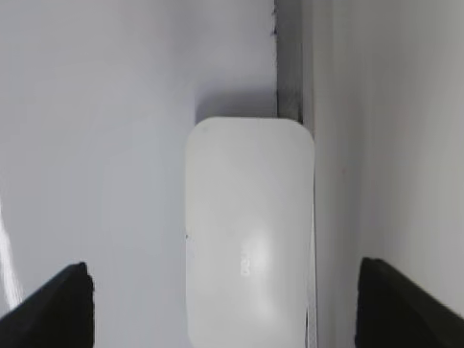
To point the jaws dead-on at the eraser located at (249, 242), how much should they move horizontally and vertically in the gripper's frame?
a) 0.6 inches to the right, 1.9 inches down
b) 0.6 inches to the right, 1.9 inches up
a

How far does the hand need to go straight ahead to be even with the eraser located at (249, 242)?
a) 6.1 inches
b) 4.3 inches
b

